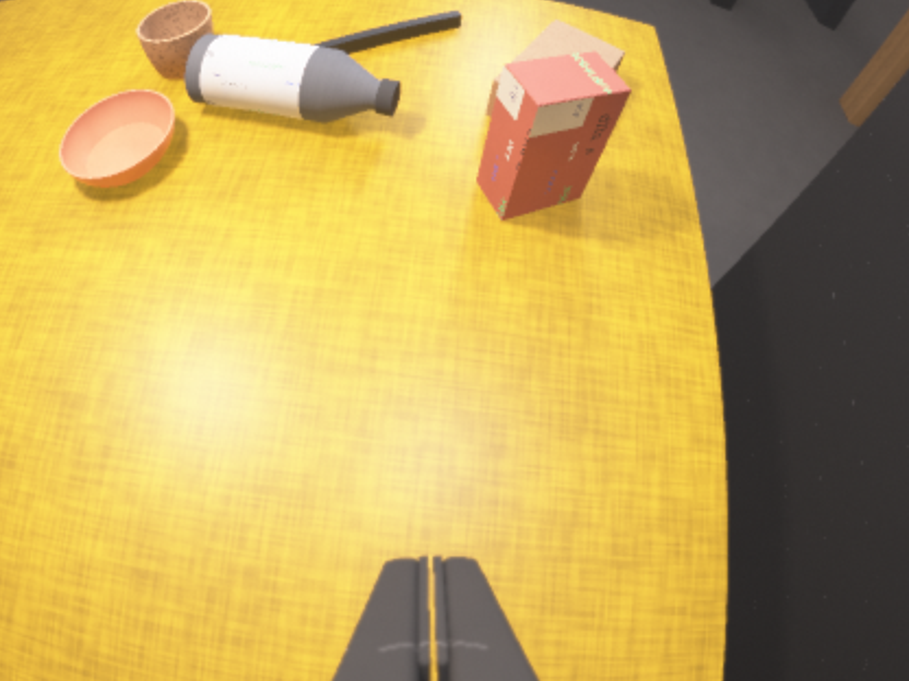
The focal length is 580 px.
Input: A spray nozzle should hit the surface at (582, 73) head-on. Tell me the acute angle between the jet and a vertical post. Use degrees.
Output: about 0 deg
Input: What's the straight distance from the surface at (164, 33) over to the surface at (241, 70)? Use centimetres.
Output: about 15.4 centimeters
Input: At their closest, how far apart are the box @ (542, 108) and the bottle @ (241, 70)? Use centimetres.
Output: about 8.2 centimeters
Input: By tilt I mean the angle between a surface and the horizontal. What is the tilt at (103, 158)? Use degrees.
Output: about 1 deg
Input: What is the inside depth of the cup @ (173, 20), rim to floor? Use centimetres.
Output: about 5.0 centimeters
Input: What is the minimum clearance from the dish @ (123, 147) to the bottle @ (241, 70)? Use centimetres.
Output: about 1.6 centimeters
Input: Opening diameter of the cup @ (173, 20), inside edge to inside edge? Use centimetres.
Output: about 6.5 centimeters
